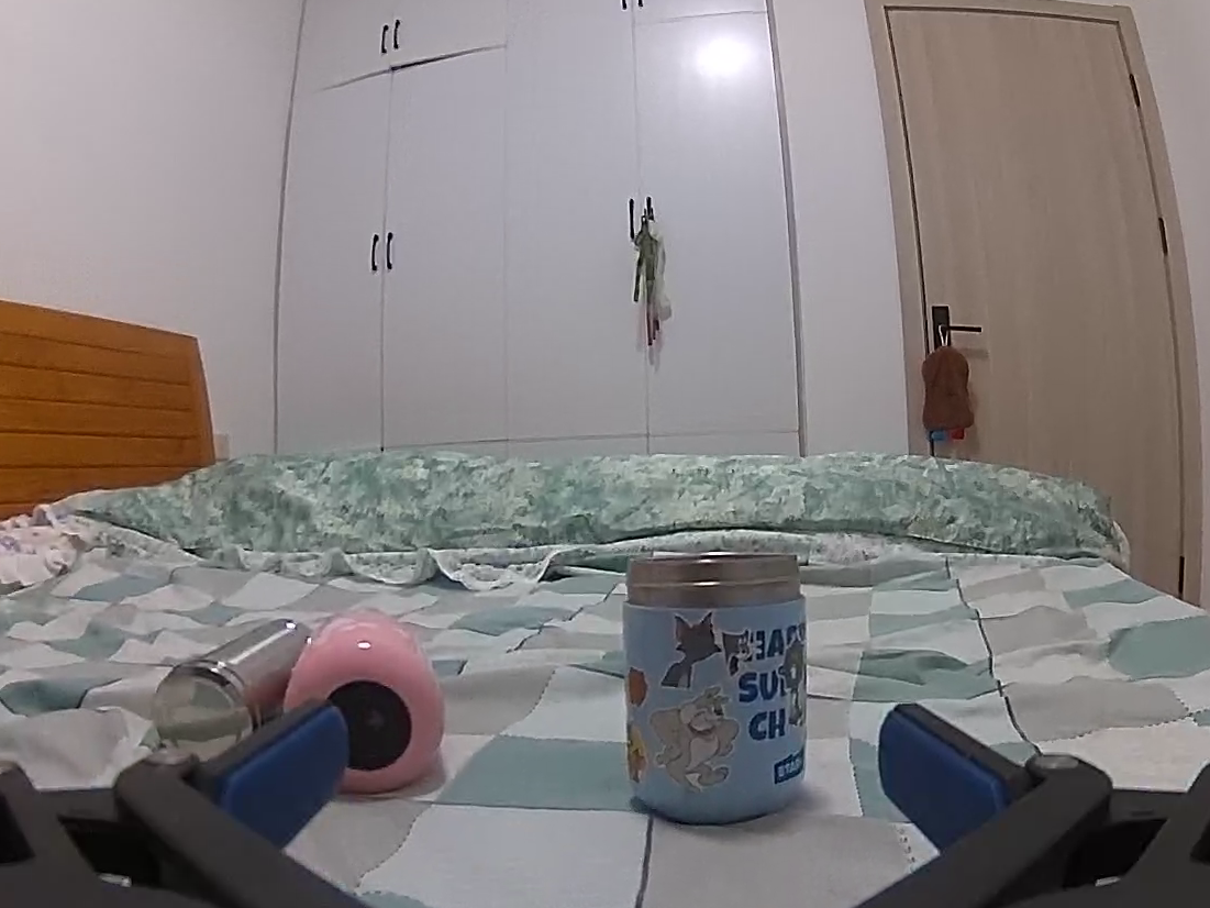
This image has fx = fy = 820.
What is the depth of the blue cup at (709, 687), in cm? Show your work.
True size ≈ 7.9 cm
Endpoints: (625, 689), (805, 686)
Size in pixels = √((805 - 625)² + (689 - 686)²) = 180 px
Depth = focal length × true size / size in pixels = 820 × 7.9 / 180 = 36.0 cm
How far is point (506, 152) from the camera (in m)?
2.436
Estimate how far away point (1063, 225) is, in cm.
205.9
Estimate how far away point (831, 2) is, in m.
2.172
